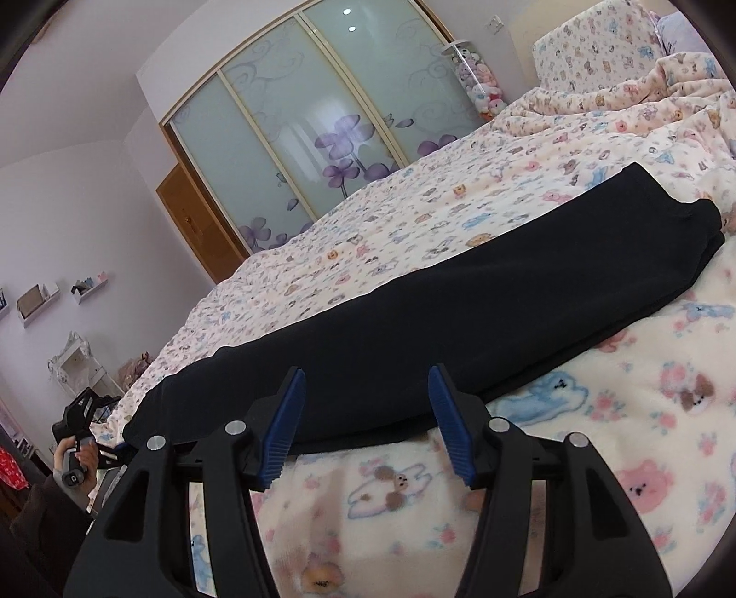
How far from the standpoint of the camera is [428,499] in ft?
0.343

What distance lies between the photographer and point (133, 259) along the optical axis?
2.220 meters

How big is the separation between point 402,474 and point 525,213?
0.308 meters

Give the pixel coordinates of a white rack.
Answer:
(77, 368)

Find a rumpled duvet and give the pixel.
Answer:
[644, 101]

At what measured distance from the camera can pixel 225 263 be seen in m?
3.092

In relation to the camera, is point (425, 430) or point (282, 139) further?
point (282, 139)

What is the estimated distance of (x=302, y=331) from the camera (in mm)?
288

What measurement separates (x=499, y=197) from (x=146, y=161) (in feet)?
13.180

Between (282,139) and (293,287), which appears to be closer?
(293,287)

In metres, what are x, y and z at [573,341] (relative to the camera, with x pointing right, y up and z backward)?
(0.112, -0.023, -0.125)

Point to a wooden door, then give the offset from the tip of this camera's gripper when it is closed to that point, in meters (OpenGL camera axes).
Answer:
[198,215], offset (-2.009, 1.028, -2.702)

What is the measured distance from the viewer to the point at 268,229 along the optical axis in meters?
2.365

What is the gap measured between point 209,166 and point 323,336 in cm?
262.6

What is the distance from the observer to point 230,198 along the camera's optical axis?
224.1 centimetres

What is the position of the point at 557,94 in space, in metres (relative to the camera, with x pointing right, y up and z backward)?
(0.595, 0.646, -0.564)

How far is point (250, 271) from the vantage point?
1139 millimetres

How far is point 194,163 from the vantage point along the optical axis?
2.079m

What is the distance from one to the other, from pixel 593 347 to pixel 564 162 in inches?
14.90

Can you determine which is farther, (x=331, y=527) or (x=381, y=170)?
(x=381, y=170)

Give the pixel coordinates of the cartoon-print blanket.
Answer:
[598, 436]
